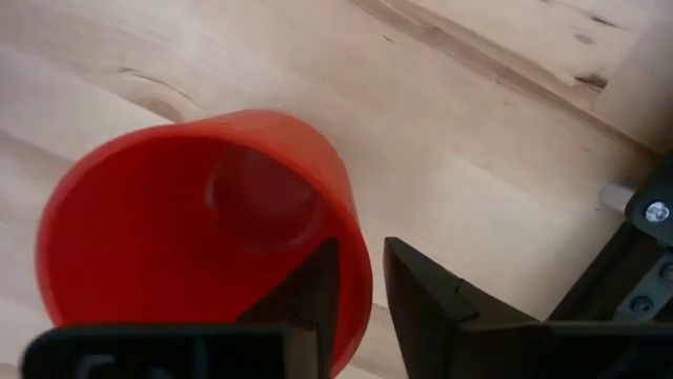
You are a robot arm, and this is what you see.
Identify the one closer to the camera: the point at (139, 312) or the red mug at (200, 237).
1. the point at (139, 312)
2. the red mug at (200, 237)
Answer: 1. the point at (139, 312)
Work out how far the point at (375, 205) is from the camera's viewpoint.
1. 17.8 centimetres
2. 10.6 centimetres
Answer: 1. 17.8 centimetres
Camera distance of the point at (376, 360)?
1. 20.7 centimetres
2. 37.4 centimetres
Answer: 1. 20.7 centimetres
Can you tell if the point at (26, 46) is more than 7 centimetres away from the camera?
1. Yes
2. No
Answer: 1. Yes
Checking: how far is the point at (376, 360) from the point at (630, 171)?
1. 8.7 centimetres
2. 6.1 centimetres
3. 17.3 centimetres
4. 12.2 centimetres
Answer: 3. 17.3 centimetres
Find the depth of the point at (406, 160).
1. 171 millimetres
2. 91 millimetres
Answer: 1. 171 millimetres
